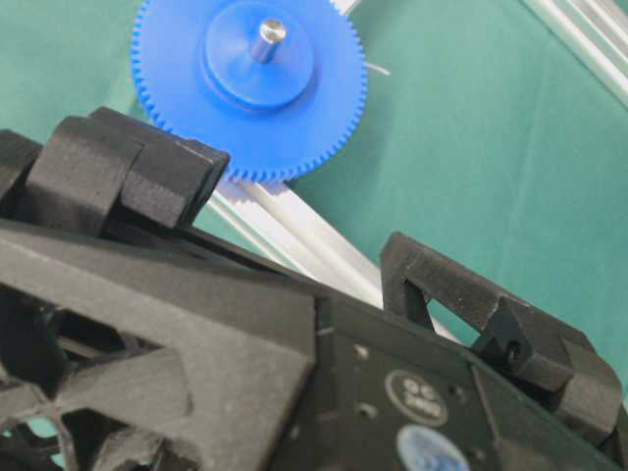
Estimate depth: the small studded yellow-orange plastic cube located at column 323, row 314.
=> This photo doesn't show any small studded yellow-orange plastic cube.
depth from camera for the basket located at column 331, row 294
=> This photo doesn't show any basket.
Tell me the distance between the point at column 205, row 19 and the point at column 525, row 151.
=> approx 19.7 cm
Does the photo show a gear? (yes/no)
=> Yes.
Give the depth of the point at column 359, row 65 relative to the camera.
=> It's 33.3 cm away.
